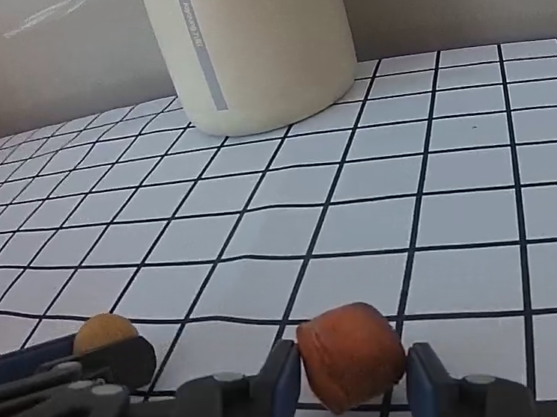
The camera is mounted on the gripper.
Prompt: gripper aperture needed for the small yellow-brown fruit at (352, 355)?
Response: Approximately 25mm.

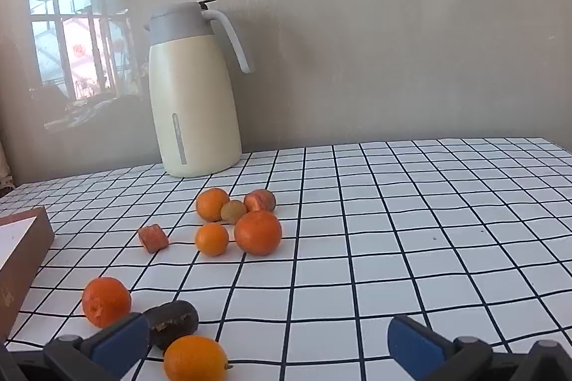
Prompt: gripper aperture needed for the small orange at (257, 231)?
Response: Approximately 41mm.

